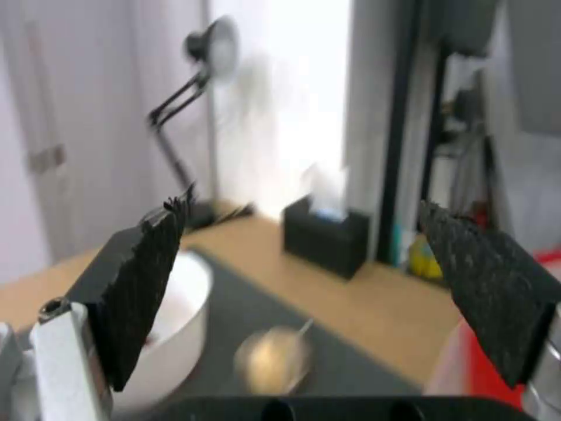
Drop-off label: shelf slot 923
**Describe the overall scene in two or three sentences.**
Two dark, textured gripper fingers frame a blurry view of a light wooden tabletop with a dark grey mat on it. A white round container and a small yellowish-beige item are on the mat, with a black tissue box and a desk lamp further back. Pale walls or panels stand behind the table, and something red is at the right.

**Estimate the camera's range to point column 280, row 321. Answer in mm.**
579 millimetres.

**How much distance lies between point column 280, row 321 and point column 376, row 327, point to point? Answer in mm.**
192 millimetres.

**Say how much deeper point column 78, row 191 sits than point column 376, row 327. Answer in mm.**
462 millimetres.

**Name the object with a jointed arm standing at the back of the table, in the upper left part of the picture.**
It is a dark desk lamp with an adjustable arm.

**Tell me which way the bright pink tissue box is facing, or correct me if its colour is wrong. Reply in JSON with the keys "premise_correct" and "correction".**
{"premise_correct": false, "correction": "The tissue box is black, not bright pink."}

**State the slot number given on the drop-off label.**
Slot 923

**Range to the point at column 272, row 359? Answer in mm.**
429 millimetres.

